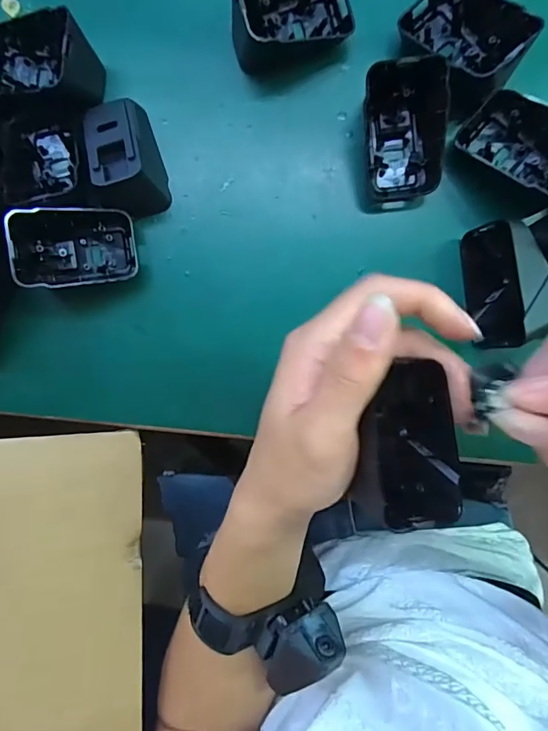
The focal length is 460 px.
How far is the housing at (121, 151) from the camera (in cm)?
27.5
